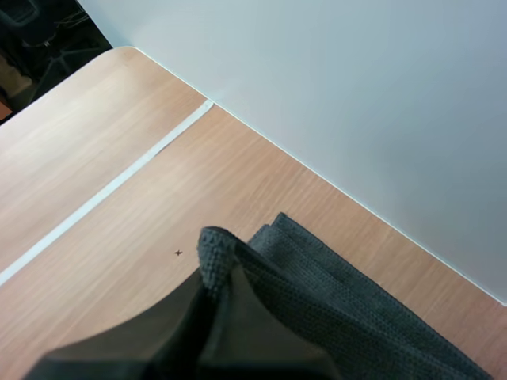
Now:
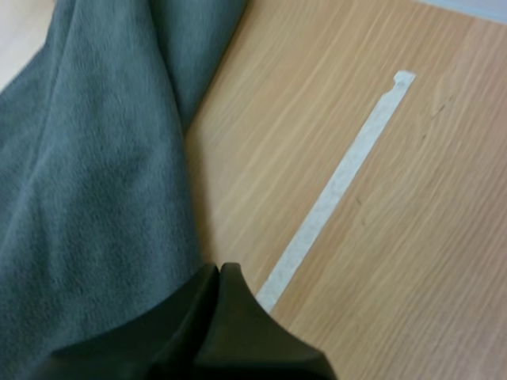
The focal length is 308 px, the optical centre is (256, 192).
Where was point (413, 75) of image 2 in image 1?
out of view
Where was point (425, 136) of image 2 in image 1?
out of view
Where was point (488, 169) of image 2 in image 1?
out of view
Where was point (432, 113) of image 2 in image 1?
out of view
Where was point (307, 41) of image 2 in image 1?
out of view
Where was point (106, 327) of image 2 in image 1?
out of view
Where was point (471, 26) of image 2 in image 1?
out of view
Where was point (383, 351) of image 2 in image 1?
out of view
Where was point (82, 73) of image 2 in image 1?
out of view
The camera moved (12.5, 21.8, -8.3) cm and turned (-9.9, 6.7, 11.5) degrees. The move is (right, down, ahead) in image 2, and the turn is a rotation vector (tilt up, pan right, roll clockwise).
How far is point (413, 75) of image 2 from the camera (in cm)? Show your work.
Same point in image 1: out of view, so can't triangulate
Estimated depth ~ 20.0 cm
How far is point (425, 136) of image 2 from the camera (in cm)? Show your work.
Same point in image 1: out of view, so can't triangulate
Estimated depth ~ 18.7 cm
